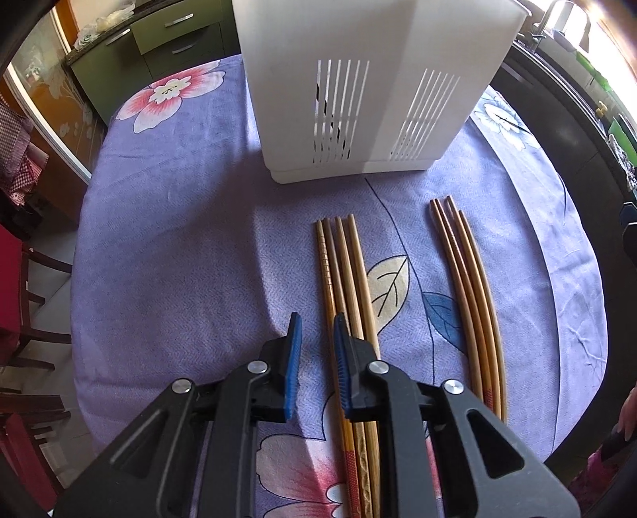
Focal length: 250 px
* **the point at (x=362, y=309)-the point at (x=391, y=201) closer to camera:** point at (x=362, y=309)
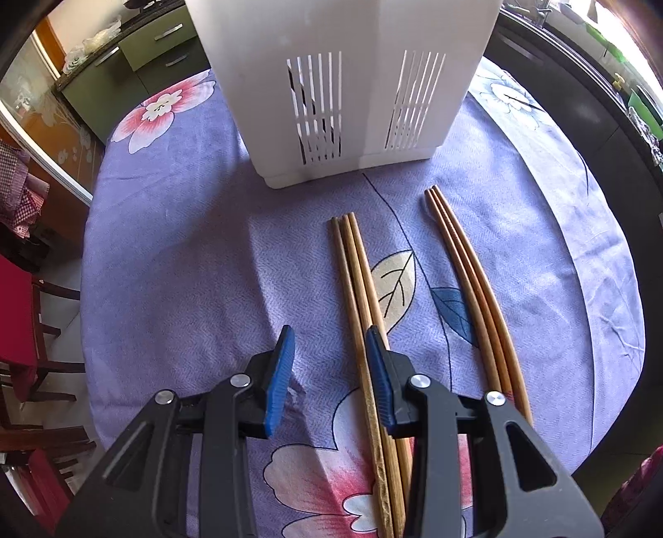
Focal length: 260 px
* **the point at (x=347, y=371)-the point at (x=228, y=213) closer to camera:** point at (x=347, y=371)
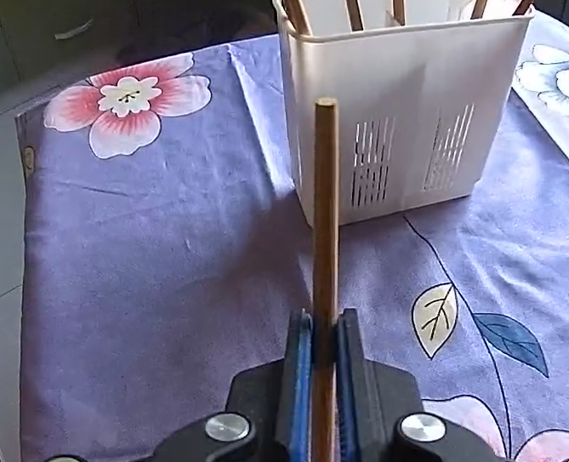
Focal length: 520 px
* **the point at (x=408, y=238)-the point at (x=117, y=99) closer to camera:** point at (x=408, y=238)
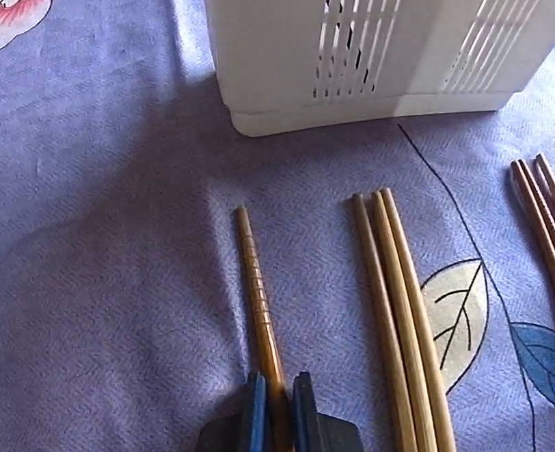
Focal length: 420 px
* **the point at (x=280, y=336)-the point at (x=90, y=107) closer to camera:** point at (x=280, y=336)
